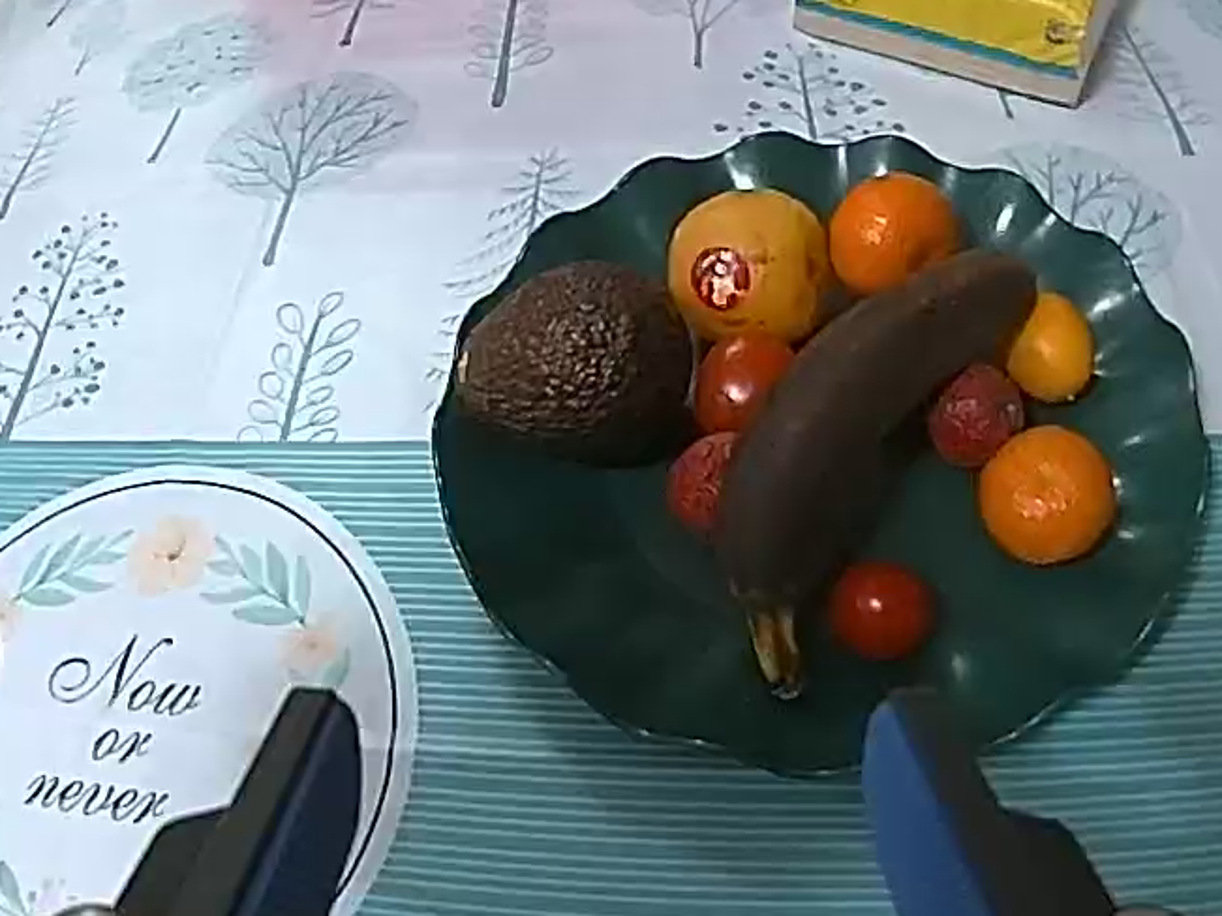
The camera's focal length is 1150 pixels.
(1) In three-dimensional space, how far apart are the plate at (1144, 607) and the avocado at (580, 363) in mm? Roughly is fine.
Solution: about 171 millimeters
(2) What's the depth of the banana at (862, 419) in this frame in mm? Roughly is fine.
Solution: about 303 millimeters
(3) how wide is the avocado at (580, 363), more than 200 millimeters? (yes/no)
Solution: no
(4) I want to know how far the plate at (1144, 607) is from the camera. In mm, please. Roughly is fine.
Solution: about 286 millimeters
